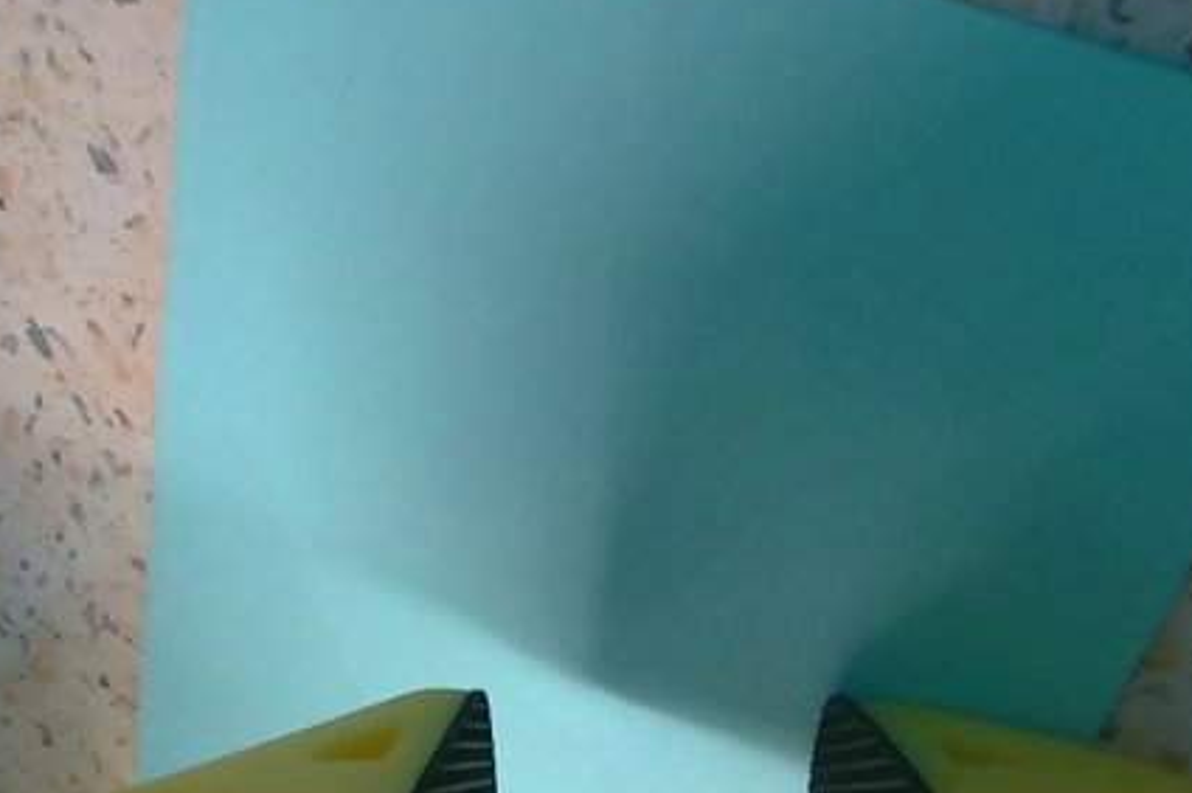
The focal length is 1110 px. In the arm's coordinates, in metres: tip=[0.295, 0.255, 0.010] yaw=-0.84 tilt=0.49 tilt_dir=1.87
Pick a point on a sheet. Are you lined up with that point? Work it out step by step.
Sheet: pixel (735, 327)
Going straight down, the gripper lands at: (694, 710)
Gap right in the picture ≈ 0.004 m
Gap up in the picture ≈ 0.036 m
Picture right, in the arm's axes = (cos(yaw), sin(yaw)) = (cos(-0.84), sin(-0.84)) = (0.667, -0.745)
Picture up, in the arm's axes = (-sin(yaw), cos(yaw)) = (0.745, 0.667)
Move = gap right × picture right + gap up × picture up = 0.004 × (0.667, -0.745) + 0.036 × (0.745, 0.667) = (0.029, 0.021) m
New position = tip + move = (0.295, 0.255) + (0.029, 0.021) = (0.324, 0.276) m
Length of the move = √(0.029² + 0.021²) = 0.036 m
Lined up (within 0.02 m)? 0.036 ≥ 0.02, so no
